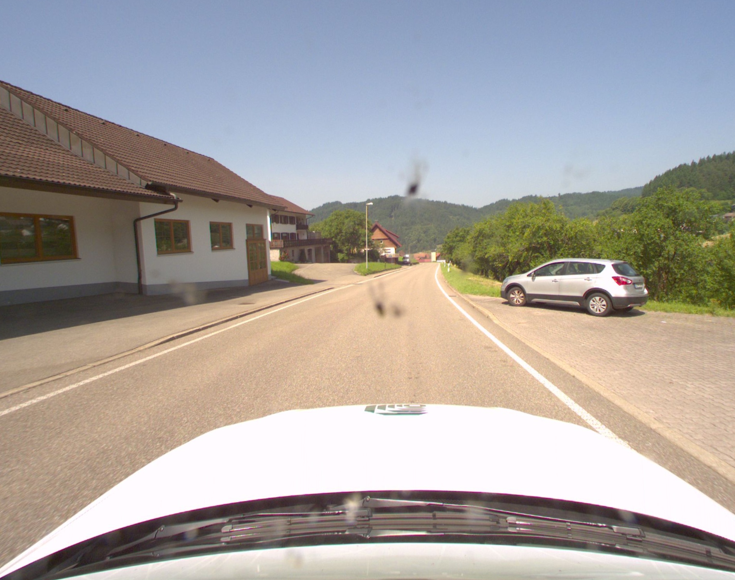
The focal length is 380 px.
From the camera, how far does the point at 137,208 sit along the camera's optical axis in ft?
48.6

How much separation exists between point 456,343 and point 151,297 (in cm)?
1290

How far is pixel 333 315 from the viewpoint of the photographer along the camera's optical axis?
11104 millimetres

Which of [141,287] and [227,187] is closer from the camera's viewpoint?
[141,287]

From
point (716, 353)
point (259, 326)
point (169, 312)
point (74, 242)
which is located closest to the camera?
point (716, 353)

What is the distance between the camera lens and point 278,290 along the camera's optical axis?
2102 centimetres

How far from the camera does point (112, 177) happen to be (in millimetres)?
13433

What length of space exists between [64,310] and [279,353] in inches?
342

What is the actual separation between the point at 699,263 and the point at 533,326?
13474mm

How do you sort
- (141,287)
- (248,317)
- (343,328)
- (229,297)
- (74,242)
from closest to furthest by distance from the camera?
(343,328), (248,317), (74,242), (141,287), (229,297)

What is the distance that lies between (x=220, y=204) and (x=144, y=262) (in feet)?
21.4

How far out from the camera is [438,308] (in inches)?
490

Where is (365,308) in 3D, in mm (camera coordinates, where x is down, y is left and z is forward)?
(588, 31, 12654)

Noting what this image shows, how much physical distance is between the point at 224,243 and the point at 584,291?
1974cm

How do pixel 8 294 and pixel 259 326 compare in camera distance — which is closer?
pixel 259 326

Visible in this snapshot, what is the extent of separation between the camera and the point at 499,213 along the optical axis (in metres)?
30.0

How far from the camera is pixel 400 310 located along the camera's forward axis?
12.0m

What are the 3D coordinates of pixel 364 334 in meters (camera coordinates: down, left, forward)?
(0.93, 0.04, 8.17)

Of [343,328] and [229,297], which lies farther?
[229,297]

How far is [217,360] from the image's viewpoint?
6328 mm

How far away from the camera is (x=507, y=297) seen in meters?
12.3

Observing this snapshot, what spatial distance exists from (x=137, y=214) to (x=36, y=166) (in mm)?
4216

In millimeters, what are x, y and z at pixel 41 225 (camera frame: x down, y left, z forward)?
(-2119, 10513, 12773)
